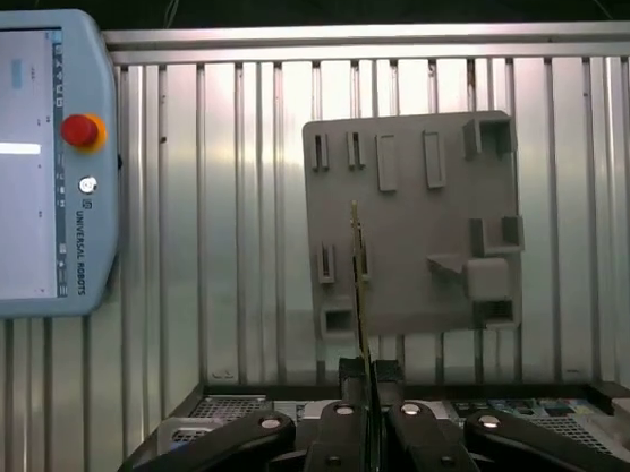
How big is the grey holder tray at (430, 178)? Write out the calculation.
True span ≈ 21.3 cm
Opposite edges: (408, 117), (422, 330)
Span in the image = sqrt((422 - 408)^2 + (330 - 117)^2) = 213 px
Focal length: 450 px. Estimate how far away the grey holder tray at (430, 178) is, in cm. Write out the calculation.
Depth = focal length * true span / span in the image = 450 * 21.3 / 213 = 45.0 cm
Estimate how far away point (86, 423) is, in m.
0.45
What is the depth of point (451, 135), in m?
0.45
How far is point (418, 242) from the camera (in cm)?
44.5
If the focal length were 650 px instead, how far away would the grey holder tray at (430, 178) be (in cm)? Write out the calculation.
Depth = focal length * true span / span in the image = 650 * 21.3 / 213 = 65.0 cm
